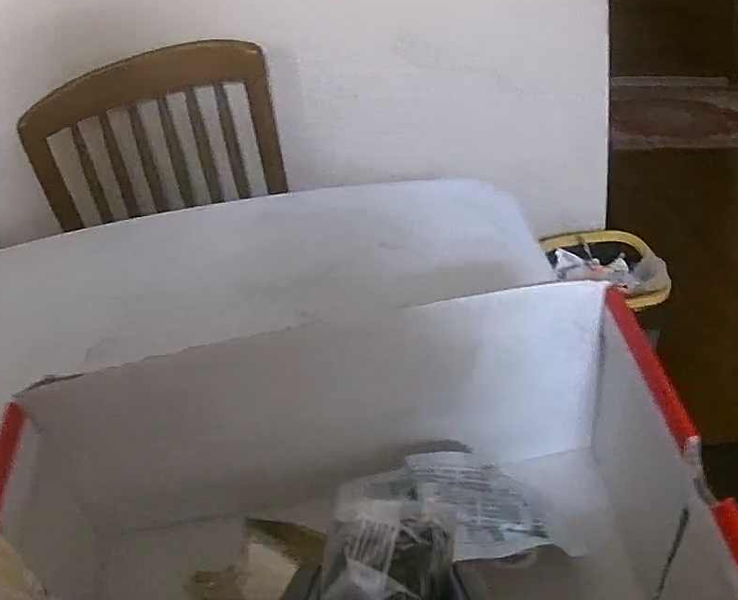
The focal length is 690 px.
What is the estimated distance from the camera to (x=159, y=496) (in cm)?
33.6

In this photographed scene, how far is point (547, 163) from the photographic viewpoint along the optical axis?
1313 mm

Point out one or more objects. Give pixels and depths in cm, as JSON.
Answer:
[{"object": "white cardboard box", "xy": [310, 394], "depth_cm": 31.1}]

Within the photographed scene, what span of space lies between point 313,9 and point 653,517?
1081 mm

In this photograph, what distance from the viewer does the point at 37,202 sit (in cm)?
133.4

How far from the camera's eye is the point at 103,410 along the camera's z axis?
0.992 feet

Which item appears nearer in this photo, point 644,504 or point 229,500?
point 644,504

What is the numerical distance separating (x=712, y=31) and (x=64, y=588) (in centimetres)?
307.5

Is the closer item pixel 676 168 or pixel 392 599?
pixel 392 599

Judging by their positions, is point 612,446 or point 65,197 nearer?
point 612,446

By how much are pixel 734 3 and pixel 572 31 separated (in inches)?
76.27

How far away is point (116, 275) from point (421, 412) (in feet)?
1.181

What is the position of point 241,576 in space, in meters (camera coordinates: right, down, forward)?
(-0.053, 0.111, 0.263)

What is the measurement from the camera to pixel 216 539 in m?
0.339

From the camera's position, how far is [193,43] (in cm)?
113.3

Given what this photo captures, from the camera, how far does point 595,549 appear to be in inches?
11.88

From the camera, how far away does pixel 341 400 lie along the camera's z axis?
1.032ft

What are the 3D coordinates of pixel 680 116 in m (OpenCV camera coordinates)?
(1.170, -0.739, 2.418)
